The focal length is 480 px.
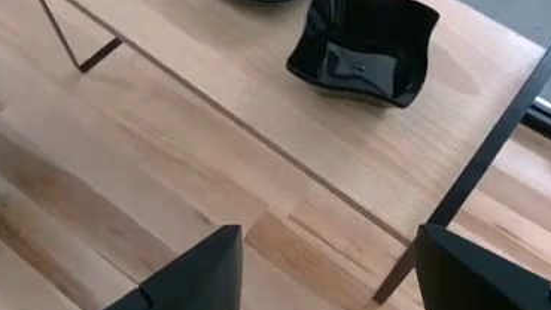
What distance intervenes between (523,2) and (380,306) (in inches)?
66.13

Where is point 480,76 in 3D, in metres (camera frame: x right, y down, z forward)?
(0.153, -0.058, 0.355)

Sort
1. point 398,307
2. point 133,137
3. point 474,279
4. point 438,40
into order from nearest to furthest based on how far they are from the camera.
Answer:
1. point 474,279
2. point 438,40
3. point 398,307
4. point 133,137

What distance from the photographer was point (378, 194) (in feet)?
1.027

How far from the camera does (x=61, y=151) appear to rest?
50.2cm

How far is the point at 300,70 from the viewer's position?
317 millimetres

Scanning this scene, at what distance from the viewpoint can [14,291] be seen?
1.435 ft

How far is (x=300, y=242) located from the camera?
0.453 metres

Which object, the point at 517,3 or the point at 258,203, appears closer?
the point at 258,203

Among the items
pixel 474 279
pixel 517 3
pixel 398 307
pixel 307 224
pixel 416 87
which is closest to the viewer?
pixel 474 279

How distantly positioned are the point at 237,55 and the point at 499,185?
29.4cm

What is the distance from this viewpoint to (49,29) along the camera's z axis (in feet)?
1.894

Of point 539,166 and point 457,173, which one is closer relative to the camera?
point 457,173

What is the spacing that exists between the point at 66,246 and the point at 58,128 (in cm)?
13.2

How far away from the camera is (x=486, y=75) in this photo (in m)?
0.355

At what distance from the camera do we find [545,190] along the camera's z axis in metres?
0.471

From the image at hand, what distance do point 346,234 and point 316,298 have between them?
66 mm

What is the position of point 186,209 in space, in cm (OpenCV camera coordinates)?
(-8.5, 5.3, 47.0)

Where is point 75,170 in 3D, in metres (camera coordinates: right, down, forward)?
(-0.202, 0.016, 0.492)

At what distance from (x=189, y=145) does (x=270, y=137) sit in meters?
0.188

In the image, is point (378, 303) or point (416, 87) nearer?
point (416, 87)

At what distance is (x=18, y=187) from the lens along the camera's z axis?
484 millimetres

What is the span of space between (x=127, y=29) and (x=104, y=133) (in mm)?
162
